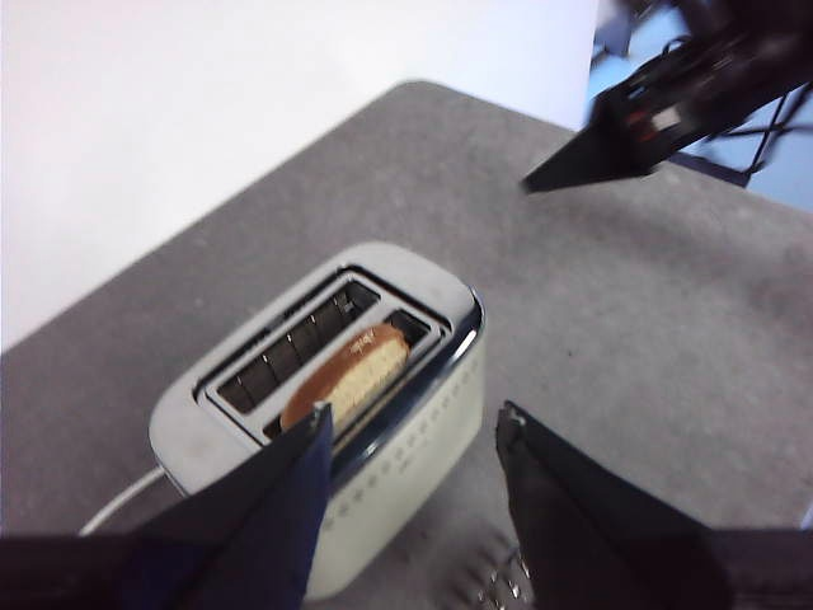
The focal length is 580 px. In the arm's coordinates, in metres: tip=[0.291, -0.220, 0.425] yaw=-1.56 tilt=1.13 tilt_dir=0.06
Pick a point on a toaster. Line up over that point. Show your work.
Toaster: pixel (421, 421)
Going straight down, the gripper lands: below the image
Offset right in the image ≈ -0.020 m
Offset up in the image ≈ 0.155 m
Image right, in the arm's axes = (cos(yaw), sin(yaw)) = (cos(-1.56), sin(-1.56)) = (0.011, -1.000)
Image up, in the arm's axes = (-sin(yaw), cos(yaw)) = (1.000, 0.011)
Move = offset right * image right + offset up * image up = -0.020 * (0.011, -1.000) + 0.155 * (1.000, 0.011) = (0.155, 0.022) m
New position = tip + move = (0.291, -0.220) + (0.155, 0.022) = (0.446, -0.198) m
Length of the move = sqrt(0.155^2 + 0.022^2) = 0.157 m
Lined up already (within 0.02 m)? 0.157 >= 0.02, so no
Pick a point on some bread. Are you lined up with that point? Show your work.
Bread: pixel (349, 374)
Going straight down, the gripper lands: below the image
Offset right in the image ≈ -0.059 m
Offset up in the image ≈ 0.151 m
Image right, in the arm's axes = (cos(yaw), sin(yaw)) = (cos(-1.56), sin(-1.56)) = (0.011, -1.000)
Image up, in the arm's axes = (-sin(yaw), cos(yaw)) = (1.000, 0.011)
Move = offset right * image right + offset up * image up = -0.059 * (0.011, -1.000) + 0.151 * (1.000, 0.011) = (0.150, 0.061) m
New position = tip + move = (0.291, -0.220) + (0.150, 0.061) = (0.441, -0.159) m
Length of the move = sqrt(0.150^2 + 0.061^2) = 0.162 m
Lined up (within 0.02 m)? 0.162 >= 0.02, so no
